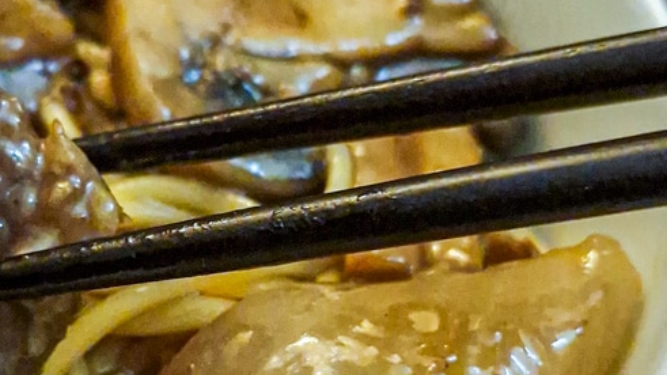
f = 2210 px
(1) Please tell me the depth of the sliced mushroom at (271, 8) as seen from the camera. (in cm)
Solution: 19.7 centimetres
